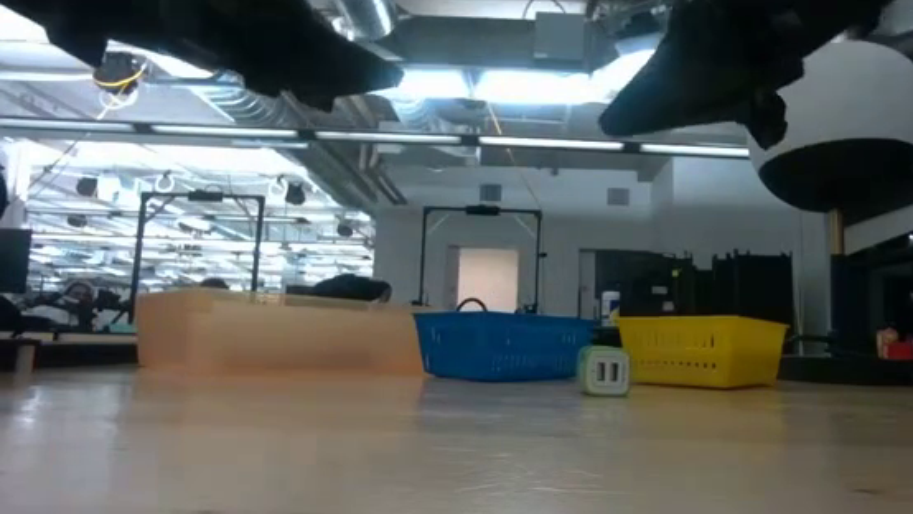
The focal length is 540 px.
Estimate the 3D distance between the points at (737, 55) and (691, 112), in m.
0.04
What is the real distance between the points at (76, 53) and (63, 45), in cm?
1.1
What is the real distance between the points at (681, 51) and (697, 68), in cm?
2.0
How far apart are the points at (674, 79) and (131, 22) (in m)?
0.33
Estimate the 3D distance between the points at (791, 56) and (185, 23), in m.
0.30
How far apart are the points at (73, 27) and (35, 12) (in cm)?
4.3
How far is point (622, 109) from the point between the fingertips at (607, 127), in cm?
1.5
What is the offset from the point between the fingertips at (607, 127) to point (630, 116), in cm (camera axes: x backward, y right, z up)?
1.5, 1.1, 0.2
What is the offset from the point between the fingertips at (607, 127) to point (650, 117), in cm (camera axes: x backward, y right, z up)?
1.8, 2.1, 0.0
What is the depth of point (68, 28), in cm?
33.6
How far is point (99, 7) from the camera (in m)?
0.33
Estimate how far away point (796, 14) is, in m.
0.26
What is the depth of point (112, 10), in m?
0.33
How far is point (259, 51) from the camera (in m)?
0.32
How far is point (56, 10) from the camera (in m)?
0.33
